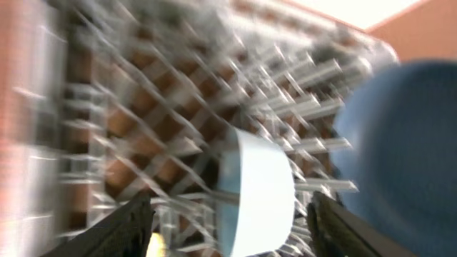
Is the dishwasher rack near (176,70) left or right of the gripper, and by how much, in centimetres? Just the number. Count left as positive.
6
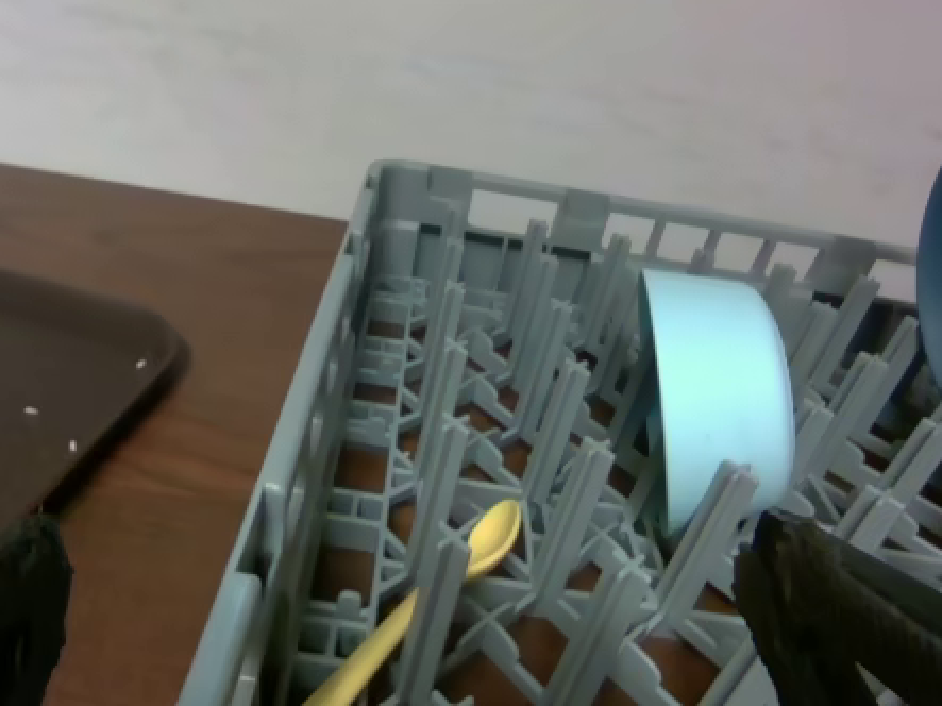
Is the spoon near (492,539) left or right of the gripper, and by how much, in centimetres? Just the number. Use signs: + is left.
-4
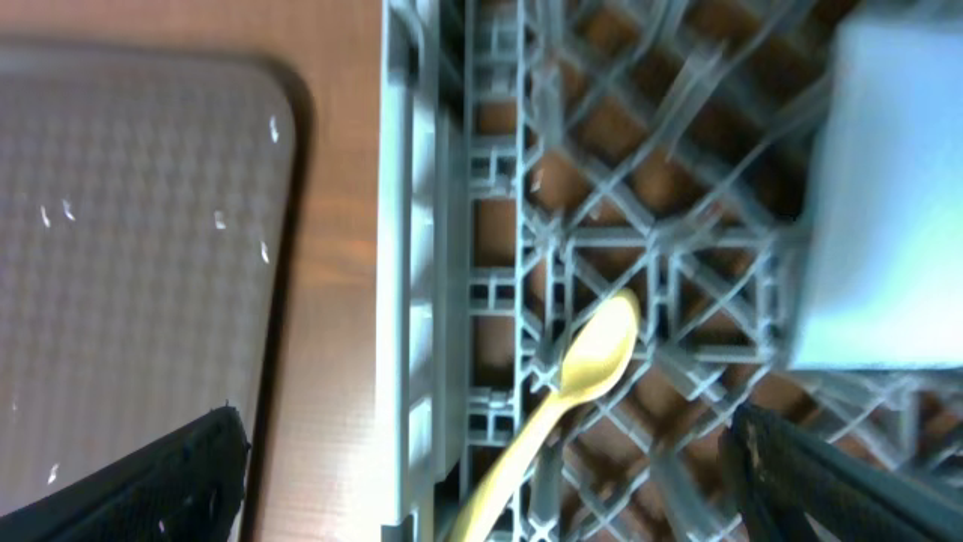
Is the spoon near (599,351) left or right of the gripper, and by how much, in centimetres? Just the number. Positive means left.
-5
